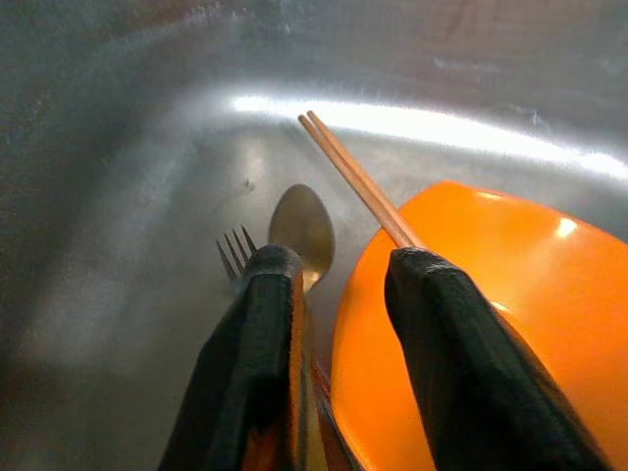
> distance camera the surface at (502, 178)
Roughly 29.1 cm from the viewpoint.
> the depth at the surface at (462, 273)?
I'd estimate 7.7 cm.
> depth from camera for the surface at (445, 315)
6.8 cm.
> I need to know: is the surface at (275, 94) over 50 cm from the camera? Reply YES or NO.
NO
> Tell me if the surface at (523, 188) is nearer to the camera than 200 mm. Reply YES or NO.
NO
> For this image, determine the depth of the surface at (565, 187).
Somewhere near 28.9 cm.
